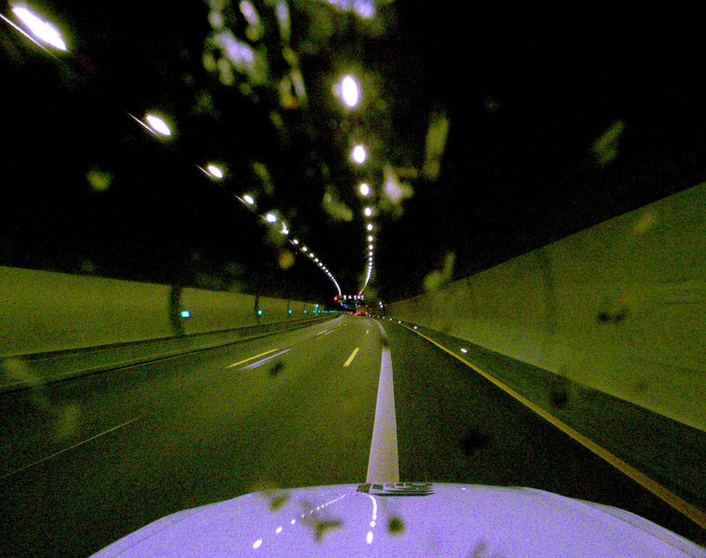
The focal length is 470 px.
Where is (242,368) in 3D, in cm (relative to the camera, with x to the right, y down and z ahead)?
(-295, 239, 1272)

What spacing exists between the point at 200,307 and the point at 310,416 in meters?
28.4

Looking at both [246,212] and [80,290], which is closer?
[80,290]

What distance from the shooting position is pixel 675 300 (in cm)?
618

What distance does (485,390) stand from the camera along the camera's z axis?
8.61 meters

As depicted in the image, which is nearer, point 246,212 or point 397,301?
point 246,212

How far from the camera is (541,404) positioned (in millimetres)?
7006

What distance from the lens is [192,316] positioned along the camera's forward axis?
105 feet

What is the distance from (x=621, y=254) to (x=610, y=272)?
2.23 ft

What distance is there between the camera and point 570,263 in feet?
31.9

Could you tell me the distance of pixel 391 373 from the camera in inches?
437

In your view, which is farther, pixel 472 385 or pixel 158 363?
pixel 158 363

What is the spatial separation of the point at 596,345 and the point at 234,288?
34.8m

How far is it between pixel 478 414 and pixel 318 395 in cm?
301

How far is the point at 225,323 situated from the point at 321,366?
26.9 m

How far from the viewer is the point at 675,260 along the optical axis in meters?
6.14

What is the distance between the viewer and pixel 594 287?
8703mm

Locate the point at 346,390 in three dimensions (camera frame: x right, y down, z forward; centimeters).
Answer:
(-10, 212, 885)

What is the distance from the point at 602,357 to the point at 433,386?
3207mm

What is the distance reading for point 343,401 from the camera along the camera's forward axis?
782 centimetres

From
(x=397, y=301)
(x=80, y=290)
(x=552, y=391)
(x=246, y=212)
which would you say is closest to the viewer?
(x=552, y=391)

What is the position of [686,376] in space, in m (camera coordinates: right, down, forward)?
(4.40, 1.27, 5.77)

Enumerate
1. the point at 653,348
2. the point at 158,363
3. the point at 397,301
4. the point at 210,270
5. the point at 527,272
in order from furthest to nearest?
1. the point at 397,301
2. the point at 210,270
3. the point at 158,363
4. the point at 527,272
5. the point at 653,348
